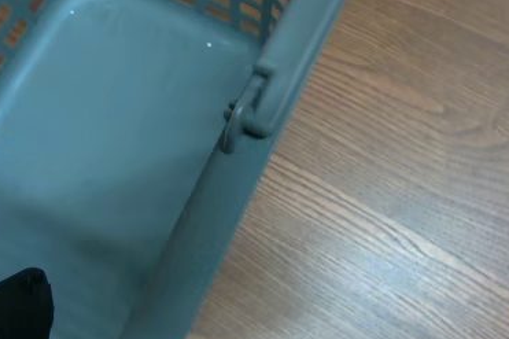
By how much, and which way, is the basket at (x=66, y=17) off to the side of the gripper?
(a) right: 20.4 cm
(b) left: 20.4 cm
(b) left: 20.4 cm

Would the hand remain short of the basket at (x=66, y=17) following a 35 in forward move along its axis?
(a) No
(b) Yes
(a) No

